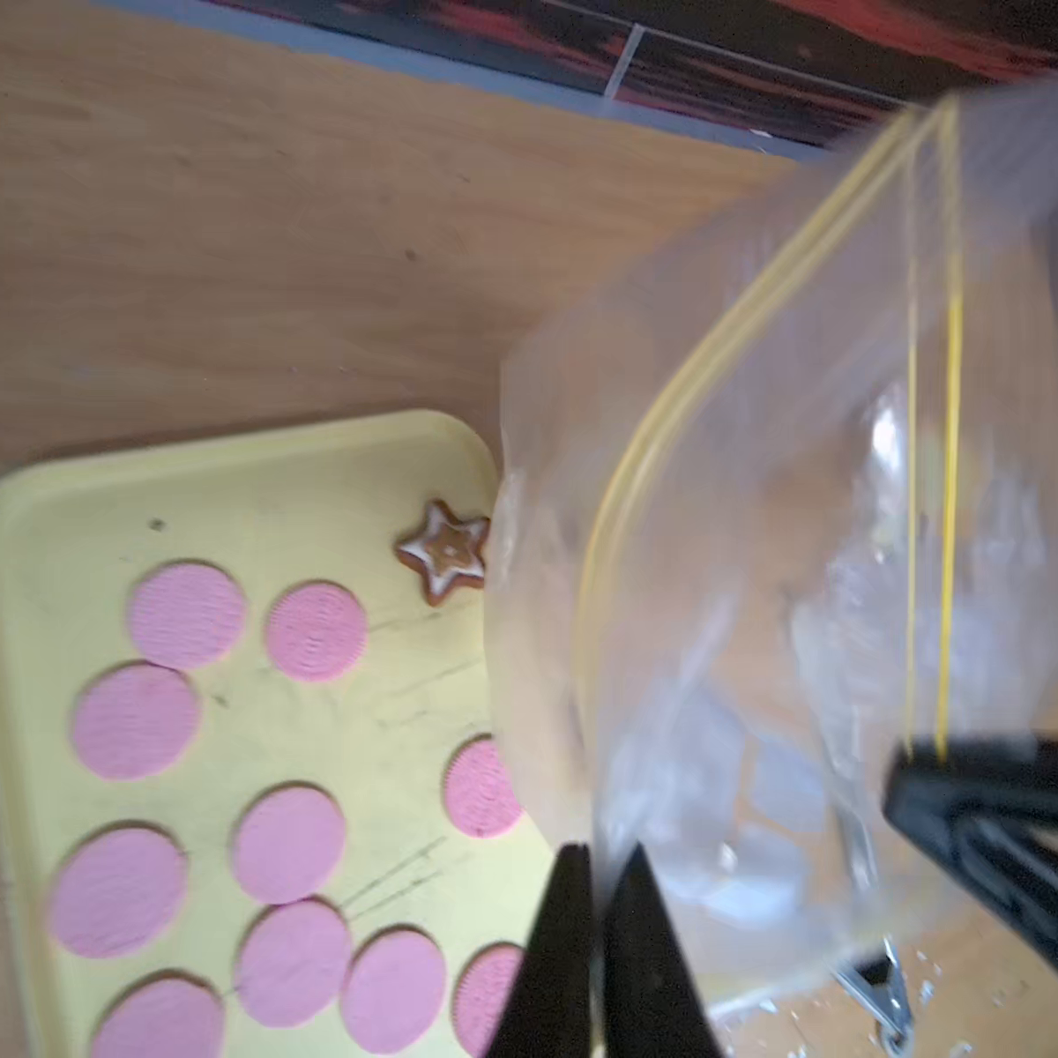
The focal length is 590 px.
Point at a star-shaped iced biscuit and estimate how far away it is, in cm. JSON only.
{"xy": [442, 553], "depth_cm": 30.4}
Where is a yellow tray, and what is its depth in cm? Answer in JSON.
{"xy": [283, 504], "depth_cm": 28.9}
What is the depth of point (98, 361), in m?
0.274
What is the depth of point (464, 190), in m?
0.372
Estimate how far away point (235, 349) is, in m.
0.298
